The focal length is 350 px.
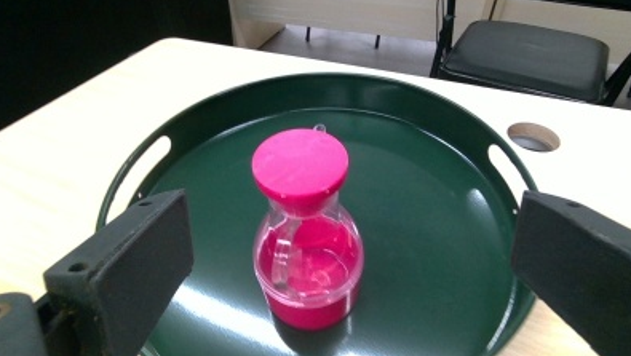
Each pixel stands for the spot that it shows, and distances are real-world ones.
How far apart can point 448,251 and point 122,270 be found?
0.768ft

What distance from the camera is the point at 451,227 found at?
0.267 m

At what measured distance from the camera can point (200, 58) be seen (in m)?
0.508

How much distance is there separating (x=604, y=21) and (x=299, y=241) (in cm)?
154.8

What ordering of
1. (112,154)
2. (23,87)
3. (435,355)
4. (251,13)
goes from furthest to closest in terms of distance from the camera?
(251,13), (23,87), (112,154), (435,355)

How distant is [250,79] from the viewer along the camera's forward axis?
0.459 meters

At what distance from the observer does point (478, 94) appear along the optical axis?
16.02 inches

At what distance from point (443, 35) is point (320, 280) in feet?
3.217

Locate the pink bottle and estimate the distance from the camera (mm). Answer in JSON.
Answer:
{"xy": [307, 229], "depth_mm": 162}

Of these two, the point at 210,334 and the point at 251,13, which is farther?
the point at 251,13

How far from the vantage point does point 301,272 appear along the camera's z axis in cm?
17.8

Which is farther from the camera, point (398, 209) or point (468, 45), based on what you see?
point (468, 45)

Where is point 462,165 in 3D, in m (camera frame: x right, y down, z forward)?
(0.135, -0.012, 0.316)

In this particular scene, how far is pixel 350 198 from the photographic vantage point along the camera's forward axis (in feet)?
0.963

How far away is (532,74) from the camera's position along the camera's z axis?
85.1 cm

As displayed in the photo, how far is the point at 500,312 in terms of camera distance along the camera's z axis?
21.8 centimetres

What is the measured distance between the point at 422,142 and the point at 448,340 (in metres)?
0.190

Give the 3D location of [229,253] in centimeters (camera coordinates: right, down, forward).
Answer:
(-6.5, 5.6, 26.1)
